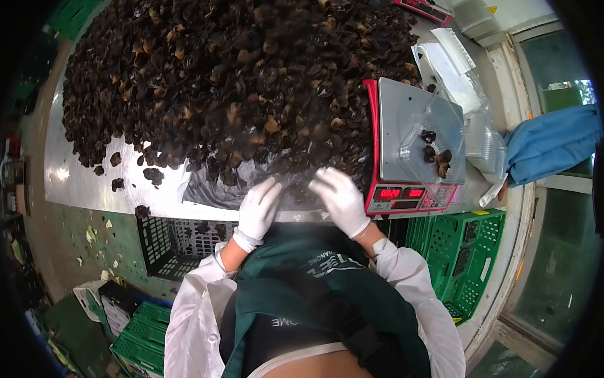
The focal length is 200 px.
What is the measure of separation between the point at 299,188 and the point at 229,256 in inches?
8.39

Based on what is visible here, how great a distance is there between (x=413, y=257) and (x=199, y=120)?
527 mm

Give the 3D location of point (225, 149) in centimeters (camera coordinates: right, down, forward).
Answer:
(-16.7, -8.6, 40.6)

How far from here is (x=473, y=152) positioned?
444mm

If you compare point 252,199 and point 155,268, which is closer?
point 252,199

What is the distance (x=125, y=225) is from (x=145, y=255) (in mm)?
817

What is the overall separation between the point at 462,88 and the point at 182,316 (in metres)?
1.024

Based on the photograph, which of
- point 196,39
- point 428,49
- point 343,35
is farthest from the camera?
point 428,49

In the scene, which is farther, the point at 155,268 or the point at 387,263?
the point at 155,268

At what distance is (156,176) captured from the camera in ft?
1.298

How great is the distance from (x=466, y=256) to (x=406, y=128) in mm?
838

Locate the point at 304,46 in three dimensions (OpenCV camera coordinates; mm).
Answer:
(4, -271, 310)

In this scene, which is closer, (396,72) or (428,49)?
(396,72)

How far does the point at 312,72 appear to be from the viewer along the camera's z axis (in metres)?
0.352

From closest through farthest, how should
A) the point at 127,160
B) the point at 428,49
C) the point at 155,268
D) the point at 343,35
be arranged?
the point at 343,35 → the point at 127,160 → the point at 428,49 → the point at 155,268

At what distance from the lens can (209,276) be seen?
1.133 ft

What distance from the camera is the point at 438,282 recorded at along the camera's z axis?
1.889ft

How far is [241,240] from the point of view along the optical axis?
39.5 cm

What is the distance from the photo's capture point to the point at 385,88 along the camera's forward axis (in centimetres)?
35.3

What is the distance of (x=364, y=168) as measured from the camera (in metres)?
0.460

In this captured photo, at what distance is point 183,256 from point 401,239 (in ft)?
3.712

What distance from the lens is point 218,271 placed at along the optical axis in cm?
35.1

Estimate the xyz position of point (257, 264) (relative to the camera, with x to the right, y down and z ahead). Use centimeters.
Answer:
(-8.5, 14.3, 35.6)
